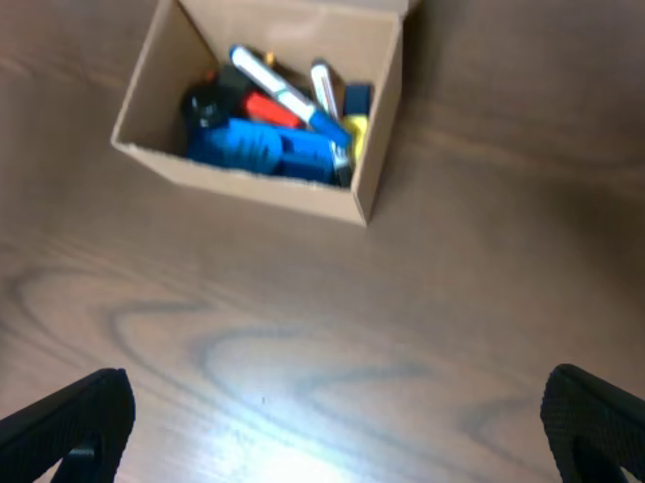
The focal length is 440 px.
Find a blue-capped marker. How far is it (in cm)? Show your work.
Location: (270, 81)
Edge pixels: (230, 49), (348, 144)
Span in the image = √((348 - 230)² + (144 - 49)²) = 151 px
Physical span ≈ 13.6 cm
Depth = focal length · physical span / span in the image = 440 · 13.6 / 151 = 39.6 cm
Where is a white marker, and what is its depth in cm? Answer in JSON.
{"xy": [320, 74], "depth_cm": 37.9}
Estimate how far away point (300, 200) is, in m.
0.354
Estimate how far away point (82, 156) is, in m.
0.443
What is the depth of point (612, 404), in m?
0.074
